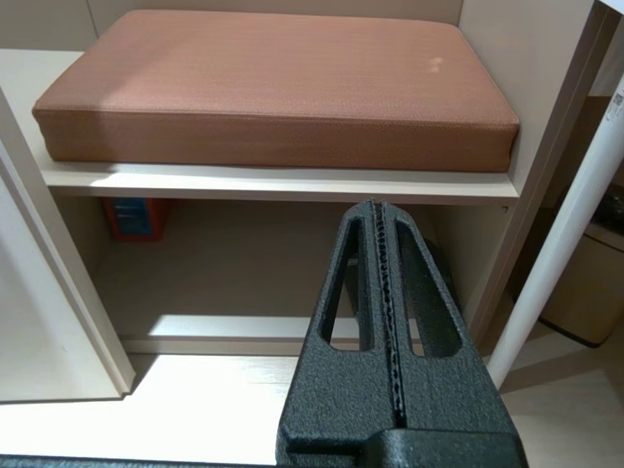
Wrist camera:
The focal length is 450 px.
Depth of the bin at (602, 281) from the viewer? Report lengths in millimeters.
828 millimeters
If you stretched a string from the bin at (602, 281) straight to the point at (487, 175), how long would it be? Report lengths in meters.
0.377 meters
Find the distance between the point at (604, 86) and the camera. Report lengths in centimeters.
52.0 centimeters
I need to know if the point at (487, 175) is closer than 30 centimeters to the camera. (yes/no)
No
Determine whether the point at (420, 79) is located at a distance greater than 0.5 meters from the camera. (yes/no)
Yes
